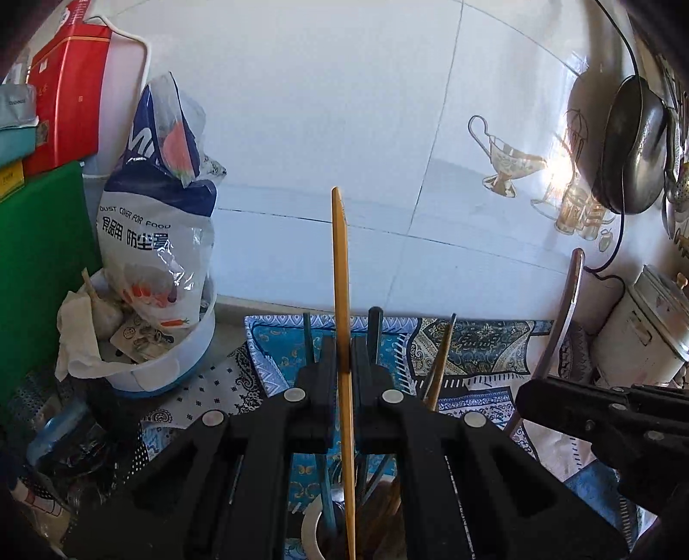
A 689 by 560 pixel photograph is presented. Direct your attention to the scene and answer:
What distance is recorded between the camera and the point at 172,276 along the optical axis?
19.3 cm

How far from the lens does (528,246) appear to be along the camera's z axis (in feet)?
1.014

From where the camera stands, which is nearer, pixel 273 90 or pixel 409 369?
pixel 273 90

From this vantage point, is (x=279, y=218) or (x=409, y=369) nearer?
(x=279, y=218)

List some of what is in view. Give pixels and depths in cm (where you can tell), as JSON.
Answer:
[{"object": "white cup", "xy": [310, 529]}, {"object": "upright yellow chopstick", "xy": [342, 275], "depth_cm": 13.2}]

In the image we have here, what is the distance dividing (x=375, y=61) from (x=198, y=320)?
0.307m

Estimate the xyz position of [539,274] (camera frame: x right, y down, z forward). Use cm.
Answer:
(30.6, -0.5, 33.6)

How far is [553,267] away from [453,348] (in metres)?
0.215

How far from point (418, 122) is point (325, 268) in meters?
0.202

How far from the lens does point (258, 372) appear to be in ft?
0.868

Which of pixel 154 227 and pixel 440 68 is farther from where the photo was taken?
pixel 440 68

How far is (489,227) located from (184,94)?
15.48 inches

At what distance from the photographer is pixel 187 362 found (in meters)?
0.214

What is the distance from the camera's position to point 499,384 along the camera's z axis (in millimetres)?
340

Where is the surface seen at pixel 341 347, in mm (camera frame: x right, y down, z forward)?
(-2, 32, 118)

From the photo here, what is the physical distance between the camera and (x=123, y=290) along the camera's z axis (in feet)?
0.638

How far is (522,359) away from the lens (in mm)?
394

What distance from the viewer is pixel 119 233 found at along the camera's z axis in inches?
6.57
